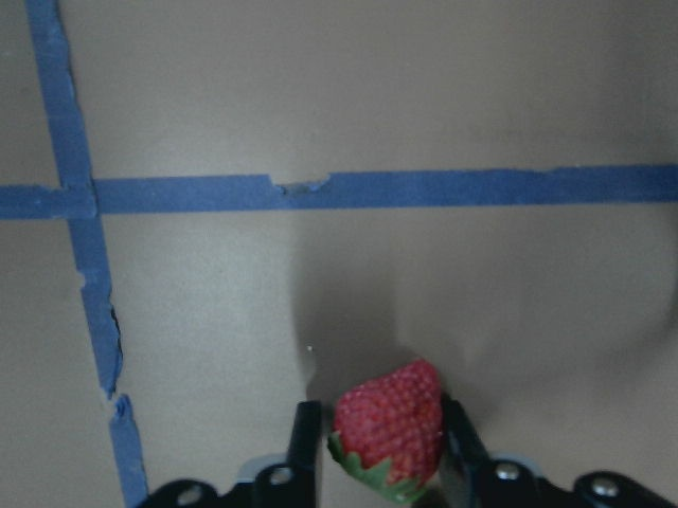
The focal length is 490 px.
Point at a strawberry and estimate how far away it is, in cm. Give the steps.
Location: (390, 429)
Endpoints: (329, 431), (443, 431)
Size in pixels = 443 - 329 = 114 px
True size ≈ 3.2 cm
Depth = focal length · true size / size in pixels = 490 · 3.2 / 114 = 13.8 cm
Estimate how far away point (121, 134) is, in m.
0.132
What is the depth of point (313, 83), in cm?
12.6
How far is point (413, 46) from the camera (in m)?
0.122
